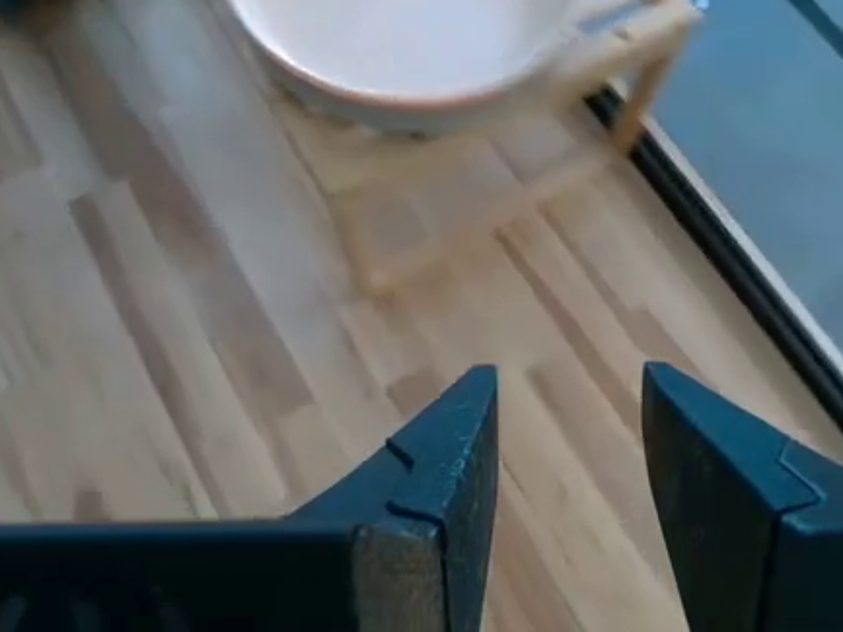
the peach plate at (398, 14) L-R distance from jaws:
Left 0.073 meters
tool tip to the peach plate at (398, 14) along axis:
0.269 meters
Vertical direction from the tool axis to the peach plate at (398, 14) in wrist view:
Up
